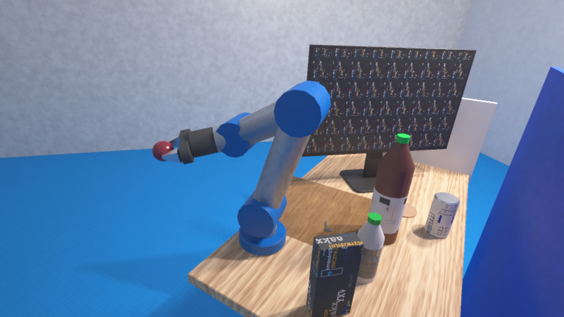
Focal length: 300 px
Input: Can you see whether the box near (333, 273) or pixel (416, 73) is farther from the camera?
Output: Pixel (416, 73).
Input: What is the depth value of the bottle near (393, 187), in centimeters?
Output: About 75.4 cm.
Input: Of the monitor near (385, 101) and the can near (442, 214), which lies nearer to the camera?
Output: The can.
Input: From this vantage point, how far off is pixel (439, 214), in centimeters?
Output: About 84.3 cm.
Input: Are the camera and pixel (253, 216) separated by more than 200 cm?
Output: No.
Input: i need the depth for pixel (405, 199)
Answer in centimeters.
Output: About 77.7 cm.
Input: what is distance of pixel (497, 240) to the camera
Answer in centimeters.
Output: About 104.0 cm.
Input: Next: pixel (115, 194) or pixel (281, 193), which is closer to the camera?
Output: Pixel (281, 193).
